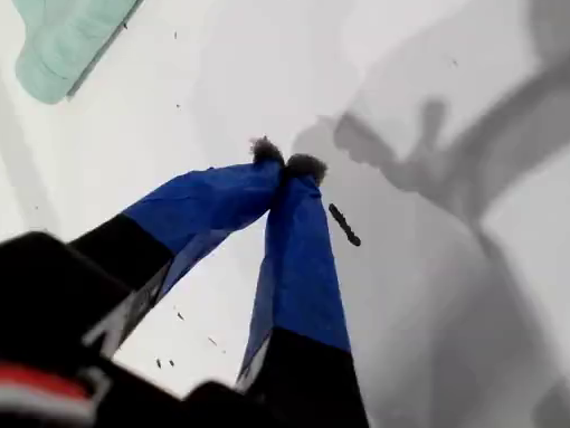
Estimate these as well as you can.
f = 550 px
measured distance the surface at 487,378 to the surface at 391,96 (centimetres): 9.5
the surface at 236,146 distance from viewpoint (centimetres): 22.5
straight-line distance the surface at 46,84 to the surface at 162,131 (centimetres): 8.2
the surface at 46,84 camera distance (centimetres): 28.6
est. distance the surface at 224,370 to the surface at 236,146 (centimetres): 10.4
